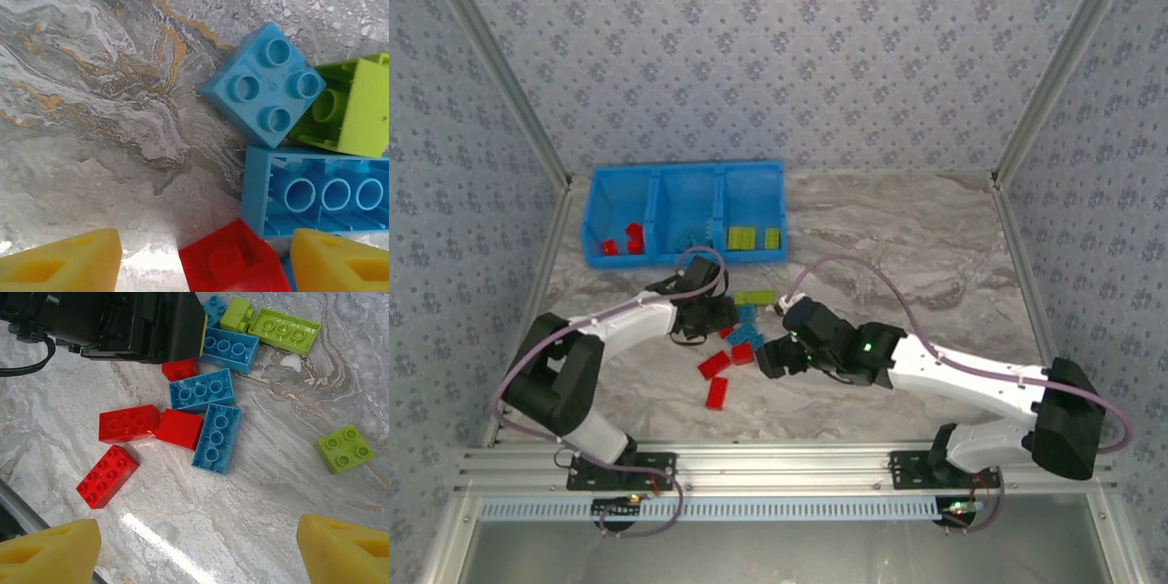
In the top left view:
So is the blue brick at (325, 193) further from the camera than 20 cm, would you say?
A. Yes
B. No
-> B
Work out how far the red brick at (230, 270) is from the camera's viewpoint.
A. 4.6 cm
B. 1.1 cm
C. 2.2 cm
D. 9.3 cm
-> D
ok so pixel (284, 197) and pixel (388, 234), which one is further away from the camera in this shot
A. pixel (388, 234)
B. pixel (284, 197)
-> A
